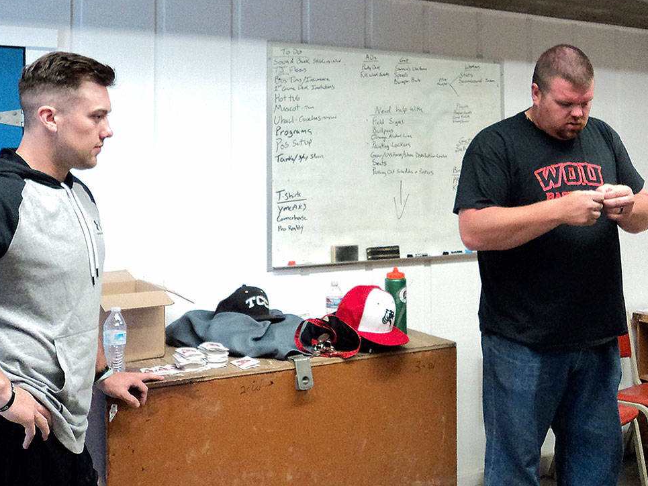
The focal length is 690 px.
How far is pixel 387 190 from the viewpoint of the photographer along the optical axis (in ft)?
10.1

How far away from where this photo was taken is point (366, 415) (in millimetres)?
2426

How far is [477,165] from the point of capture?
2045mm

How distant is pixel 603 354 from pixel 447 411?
69cm

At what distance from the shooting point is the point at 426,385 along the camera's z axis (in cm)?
254

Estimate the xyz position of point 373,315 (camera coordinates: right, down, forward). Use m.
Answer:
(0.17, 0.25, 2.44)

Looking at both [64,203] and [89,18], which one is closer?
[64,203]

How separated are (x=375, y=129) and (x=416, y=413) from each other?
122cm

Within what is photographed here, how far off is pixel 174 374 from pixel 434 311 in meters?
1.51

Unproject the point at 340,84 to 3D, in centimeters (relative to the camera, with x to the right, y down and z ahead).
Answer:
(7, -67, 292)

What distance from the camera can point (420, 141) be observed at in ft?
10.3

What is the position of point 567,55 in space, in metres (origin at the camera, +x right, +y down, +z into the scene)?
(0.70, -0.54, 2.02)

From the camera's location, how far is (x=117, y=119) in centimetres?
252

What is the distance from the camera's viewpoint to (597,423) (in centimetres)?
205

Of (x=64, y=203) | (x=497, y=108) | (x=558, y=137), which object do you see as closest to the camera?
(x=64, y=203)

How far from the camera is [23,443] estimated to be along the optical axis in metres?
1.39

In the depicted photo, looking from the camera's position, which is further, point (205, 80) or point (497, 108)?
point (497, 108)

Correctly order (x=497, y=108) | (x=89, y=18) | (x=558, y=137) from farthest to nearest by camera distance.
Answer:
(x=497, y=108) > (x=89, y=18) > (x=558, y=137)

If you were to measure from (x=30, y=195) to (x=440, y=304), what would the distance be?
7.39 feet

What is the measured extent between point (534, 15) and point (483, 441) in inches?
82.4

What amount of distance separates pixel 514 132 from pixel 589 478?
1.03m

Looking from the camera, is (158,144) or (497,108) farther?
(497,108)

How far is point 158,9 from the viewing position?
8.43ft
